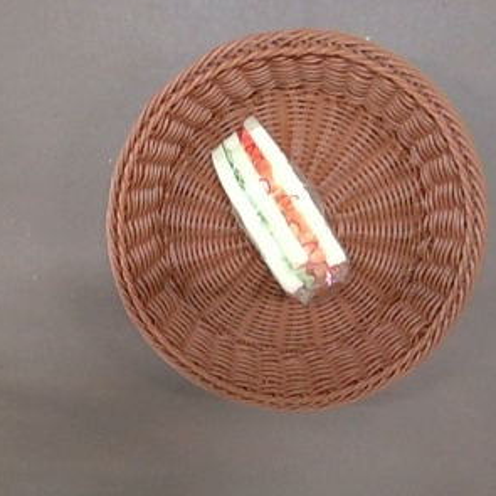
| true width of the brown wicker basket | 28.8cm. |
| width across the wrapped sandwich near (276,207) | 5.2cm. |
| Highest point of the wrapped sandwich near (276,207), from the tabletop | 13.1cm. |
